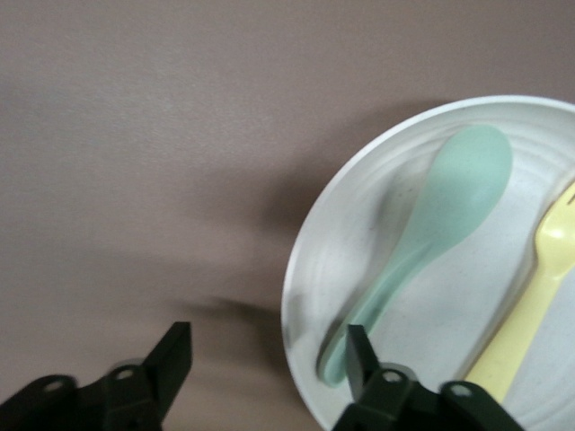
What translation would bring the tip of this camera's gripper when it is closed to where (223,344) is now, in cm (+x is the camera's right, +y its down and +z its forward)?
(-2.7, 0.7, 2.9)

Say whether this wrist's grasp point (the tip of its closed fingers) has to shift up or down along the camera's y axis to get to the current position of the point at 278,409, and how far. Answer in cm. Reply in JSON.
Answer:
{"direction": "down", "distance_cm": 4.8}

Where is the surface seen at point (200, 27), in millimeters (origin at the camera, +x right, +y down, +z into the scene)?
(-44, -95, 170)

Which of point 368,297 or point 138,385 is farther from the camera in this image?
point 368,297

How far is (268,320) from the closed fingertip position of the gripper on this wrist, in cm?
2.9

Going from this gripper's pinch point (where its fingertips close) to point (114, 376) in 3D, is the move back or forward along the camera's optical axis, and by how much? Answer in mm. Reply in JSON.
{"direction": "back", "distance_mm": 53}

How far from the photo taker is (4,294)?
0.19 metres

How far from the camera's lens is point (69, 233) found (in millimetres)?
183

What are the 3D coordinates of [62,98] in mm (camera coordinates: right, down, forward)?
(-115, -61, 173)

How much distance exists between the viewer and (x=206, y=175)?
0.18m

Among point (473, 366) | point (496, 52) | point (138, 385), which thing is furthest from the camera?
point (473, 366)

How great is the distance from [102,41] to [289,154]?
107 millimetres

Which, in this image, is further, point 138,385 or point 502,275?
point 502,275

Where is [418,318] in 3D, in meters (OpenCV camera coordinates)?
(0.071, 0.055, 0.192)

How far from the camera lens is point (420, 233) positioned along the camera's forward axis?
180mm

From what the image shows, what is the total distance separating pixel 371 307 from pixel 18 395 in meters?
0.15

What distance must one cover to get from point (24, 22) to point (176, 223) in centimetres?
12.0

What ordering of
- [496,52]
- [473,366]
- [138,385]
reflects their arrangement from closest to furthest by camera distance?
[138,385], [496,52], [473,366]

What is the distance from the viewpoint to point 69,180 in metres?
0.18

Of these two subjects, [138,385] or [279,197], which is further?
[279,197]

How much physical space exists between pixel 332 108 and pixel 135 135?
102 mm

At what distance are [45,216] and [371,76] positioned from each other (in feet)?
0.60

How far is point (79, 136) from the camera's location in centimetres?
17.6

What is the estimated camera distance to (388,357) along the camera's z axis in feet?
0.64

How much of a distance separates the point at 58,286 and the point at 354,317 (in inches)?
6.31

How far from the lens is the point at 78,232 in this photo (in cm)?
18.3

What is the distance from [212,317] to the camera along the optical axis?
0.627 feet
